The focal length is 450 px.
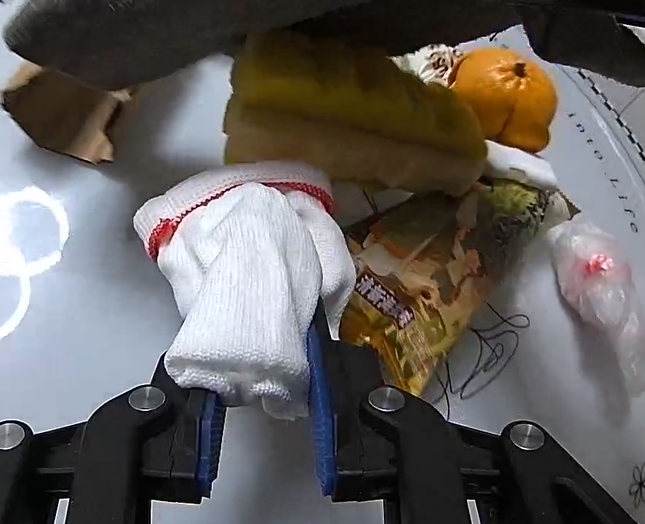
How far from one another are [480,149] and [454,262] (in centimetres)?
4.6

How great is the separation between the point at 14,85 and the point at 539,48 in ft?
0.66

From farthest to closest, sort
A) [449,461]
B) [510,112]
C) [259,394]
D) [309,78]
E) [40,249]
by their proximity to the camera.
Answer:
[510,112]
[40,249]
[309,78]
[259,394]
[449,461]

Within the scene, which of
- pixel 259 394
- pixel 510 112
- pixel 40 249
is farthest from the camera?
pixel 510 112

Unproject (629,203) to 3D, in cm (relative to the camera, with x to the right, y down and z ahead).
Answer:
(29.1, -4.6, 35.5)

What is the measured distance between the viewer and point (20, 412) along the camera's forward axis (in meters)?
0.13

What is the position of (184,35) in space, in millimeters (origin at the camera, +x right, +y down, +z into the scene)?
(-39, -66, 117)

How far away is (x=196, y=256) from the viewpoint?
0.370ft

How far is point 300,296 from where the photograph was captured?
10.7cm

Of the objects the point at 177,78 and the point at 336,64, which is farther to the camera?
the point at 177,78

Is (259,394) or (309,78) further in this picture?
(309,78)

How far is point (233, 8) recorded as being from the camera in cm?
10.8

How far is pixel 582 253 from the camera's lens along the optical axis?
243 millimetres

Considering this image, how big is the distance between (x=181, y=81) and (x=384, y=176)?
135 mm

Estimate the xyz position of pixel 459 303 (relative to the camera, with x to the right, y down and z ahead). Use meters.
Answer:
(0.055, 0.017, 0.177)

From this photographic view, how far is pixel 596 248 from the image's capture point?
0.24m

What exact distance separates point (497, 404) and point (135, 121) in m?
0.23

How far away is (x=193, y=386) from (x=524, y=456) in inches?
2.58

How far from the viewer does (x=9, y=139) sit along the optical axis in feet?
0.56

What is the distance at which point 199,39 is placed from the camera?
0.12 meters

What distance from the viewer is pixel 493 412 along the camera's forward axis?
208 mm

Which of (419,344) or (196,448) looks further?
(419,344)

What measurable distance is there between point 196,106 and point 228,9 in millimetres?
122
